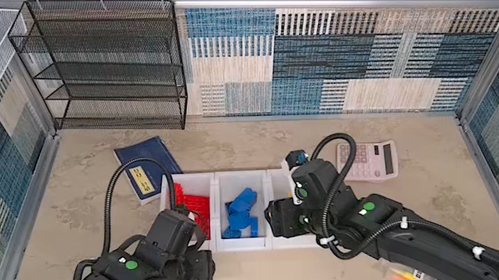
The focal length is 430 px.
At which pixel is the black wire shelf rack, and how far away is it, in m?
(97, 63), 1.114 m
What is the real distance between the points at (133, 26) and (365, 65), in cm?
60.1
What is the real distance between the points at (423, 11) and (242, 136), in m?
0.543
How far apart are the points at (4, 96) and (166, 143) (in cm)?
40.4
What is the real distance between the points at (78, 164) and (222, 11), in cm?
53.8
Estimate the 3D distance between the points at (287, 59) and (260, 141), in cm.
23.0
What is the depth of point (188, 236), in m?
0.655
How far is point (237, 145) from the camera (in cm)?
117.9
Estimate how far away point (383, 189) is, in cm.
105.3
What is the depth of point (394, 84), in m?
1.197
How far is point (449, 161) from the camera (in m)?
1.131
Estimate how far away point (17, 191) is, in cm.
109.6
